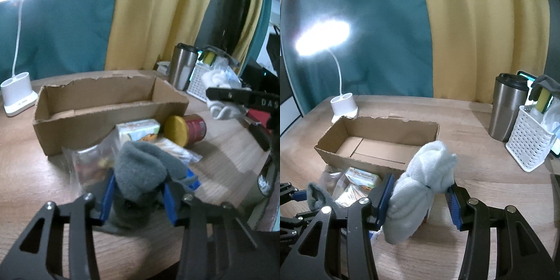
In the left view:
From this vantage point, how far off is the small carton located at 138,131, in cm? 18.0
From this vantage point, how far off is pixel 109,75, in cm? 44.3
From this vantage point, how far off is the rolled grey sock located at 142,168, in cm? 10.2
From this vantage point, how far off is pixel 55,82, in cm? 34.9
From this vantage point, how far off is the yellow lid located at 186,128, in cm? 19.2
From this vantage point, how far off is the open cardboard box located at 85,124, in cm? 15.7
